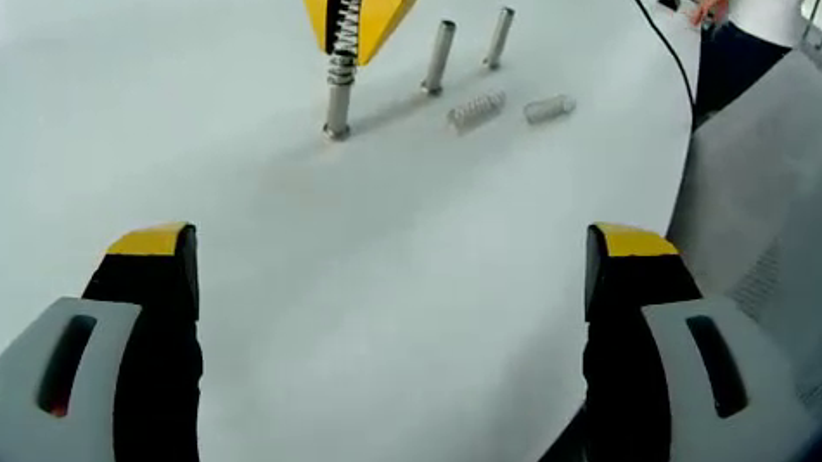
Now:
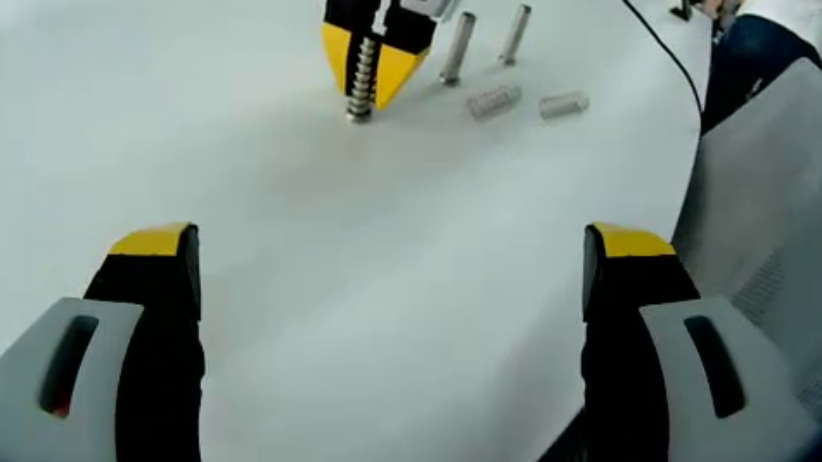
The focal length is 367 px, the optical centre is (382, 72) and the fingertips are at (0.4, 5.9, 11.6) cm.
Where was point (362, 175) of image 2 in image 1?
[349, 191]
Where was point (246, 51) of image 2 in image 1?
[231, 65]
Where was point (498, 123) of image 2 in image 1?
[484, 131]
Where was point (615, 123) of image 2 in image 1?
[603, 124]
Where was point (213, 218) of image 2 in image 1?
[209, 231]
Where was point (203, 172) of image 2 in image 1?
[194, 188]
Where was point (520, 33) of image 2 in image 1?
[503, 37]
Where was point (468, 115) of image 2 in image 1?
[453, 124]
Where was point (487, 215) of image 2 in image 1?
[473, 227]
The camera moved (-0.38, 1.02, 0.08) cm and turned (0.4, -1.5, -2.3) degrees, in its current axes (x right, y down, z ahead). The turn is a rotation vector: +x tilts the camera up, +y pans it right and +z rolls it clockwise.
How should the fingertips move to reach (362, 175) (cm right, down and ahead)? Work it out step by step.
In image 1: (349, 191)
Lens distortion: too large to triangulate
Depth ≈ 19.6 cm
Right of the camera ≈ -1.1 cm
Down from the camera ≈ 5.7 cm
Offset = (right, down, depth) − fingertips = (-1.1, 5.7, 19.6) − (0.4, 5.9, 11.6) = (-1.5, -0.2, 8.0) cm
Would the fingertips close on that exact spot? no
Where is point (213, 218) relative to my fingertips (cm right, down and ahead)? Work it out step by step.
In image 1: (209, 231)
Lens distortion: too large to triangulate
Depth ≈ 15.1 cm
Right of the camera ≈ -8.0 cm
Down from the camera ≈ 7.0 cm
Offset = (right, down, depth) − fingertips = (-8.0, 7.0, 15.1) − (0.4, 5.9, 11.6) = (-8.4, 1.1, 3.5) cm
Would the fingertips close on that exact spot? no
